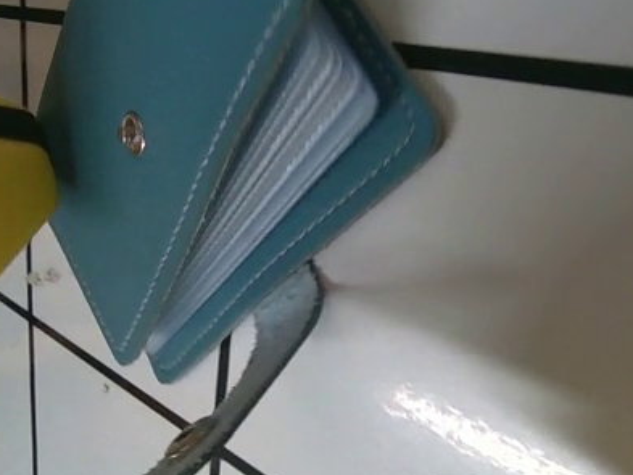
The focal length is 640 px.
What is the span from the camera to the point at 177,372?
15.8cm

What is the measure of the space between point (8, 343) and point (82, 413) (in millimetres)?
53

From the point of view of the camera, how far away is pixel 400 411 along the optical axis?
0.399 ft

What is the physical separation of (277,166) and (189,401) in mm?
82

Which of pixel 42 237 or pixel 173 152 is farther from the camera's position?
pixel 42 237

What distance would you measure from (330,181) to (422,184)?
0.016 meters

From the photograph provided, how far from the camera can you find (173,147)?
119 mm

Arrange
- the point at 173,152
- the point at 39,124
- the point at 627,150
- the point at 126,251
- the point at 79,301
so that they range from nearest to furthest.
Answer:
the point at 627,150
the point at 173,152
the point at 126,251
the point at 39,124
the point at 79,301

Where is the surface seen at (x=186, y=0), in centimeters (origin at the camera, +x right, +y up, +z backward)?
(-2.2, 4.0, -10.9)

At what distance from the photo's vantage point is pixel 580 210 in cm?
9.6

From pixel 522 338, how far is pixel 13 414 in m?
0.215

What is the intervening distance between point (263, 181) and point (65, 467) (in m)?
0.163

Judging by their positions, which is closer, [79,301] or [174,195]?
[174,195]

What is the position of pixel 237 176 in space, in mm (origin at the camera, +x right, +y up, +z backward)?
(-14, 11, -118)

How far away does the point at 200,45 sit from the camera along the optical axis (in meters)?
0.108

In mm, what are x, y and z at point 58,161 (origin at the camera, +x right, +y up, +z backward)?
(-64, 19, -159)

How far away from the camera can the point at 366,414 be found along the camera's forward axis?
0.417ft

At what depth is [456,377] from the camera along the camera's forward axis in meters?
0.113

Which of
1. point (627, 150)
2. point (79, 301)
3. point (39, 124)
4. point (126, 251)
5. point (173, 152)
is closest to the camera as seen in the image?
point (627, 150)

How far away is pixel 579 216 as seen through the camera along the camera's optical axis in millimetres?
96

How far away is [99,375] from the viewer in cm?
19.6

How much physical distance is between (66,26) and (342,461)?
113mm
